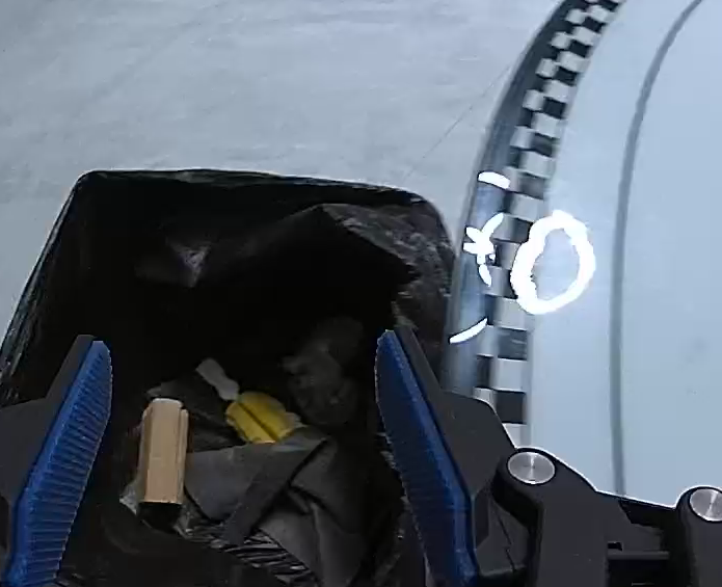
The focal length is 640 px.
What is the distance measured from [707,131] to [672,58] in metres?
0.050

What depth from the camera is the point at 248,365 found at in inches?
25.31

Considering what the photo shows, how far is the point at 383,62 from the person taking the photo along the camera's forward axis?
2.894 ft

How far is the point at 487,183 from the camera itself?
26.4 cm

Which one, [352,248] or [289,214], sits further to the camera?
[289,214]

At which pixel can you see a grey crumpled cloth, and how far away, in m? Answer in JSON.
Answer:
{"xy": [328, 368], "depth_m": 0.632}

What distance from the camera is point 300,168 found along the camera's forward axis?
0.799 m

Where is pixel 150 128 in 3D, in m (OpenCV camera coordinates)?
(-0.296, -0.231, 0.843)

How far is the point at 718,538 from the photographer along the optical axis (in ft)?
0.242

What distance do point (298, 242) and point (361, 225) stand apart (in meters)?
0.056

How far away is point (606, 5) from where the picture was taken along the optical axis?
0.315 metres

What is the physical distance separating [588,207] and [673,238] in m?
0.041

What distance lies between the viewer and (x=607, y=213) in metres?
0.255

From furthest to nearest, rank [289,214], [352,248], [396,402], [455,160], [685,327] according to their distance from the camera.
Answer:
[455,160], [289,214], [352,248], [685,327], [396,402]

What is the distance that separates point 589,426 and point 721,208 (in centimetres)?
12.1

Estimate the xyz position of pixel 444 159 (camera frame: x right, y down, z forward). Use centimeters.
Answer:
(10.9, -16.8, 80.0)

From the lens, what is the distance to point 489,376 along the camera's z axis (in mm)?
226

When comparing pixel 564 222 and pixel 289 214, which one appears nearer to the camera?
pixel 564 222
